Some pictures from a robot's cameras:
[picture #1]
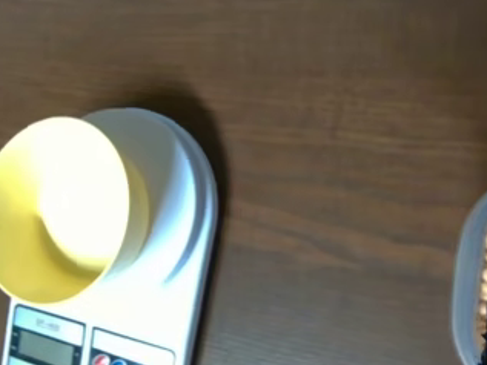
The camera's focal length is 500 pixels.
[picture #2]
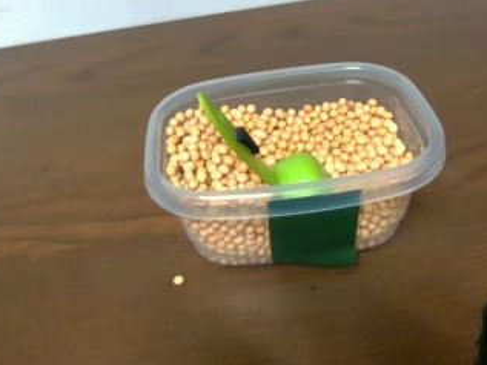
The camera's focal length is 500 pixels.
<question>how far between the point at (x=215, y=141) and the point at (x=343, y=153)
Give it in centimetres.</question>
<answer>distance from the point at (x=215, y=141) to the point at (x=343, y=153) is roughly 7.2 cm</answer>
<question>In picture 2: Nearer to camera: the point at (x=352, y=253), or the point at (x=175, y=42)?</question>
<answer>Of the two, the point at (x=352, y=253) and the point at (x=175, y=42), the one nearest the camera is the point at (x=352, y=253).</answer>
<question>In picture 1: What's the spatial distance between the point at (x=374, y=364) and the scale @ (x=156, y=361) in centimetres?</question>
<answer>Measured in 3D, the distance from the point at (x=374, y=364) to the scale @ (x=156, y=361) is 14.0 cm.</answer>
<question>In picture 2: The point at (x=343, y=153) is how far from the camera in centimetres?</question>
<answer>The point at (x=343, y=153) lies at roughly 28.2 cm from the camera.</answer>
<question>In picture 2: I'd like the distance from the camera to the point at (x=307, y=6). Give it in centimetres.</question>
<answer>The point at (x=307, y=6) sits 56.6 cm from the camera.</answer>
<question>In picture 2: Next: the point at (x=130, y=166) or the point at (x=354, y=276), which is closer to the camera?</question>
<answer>Between the point at (x=130, y=166) and the point at (x=354, y=276), the one more in the foreground is the point at (x=354, y=276).</answer>
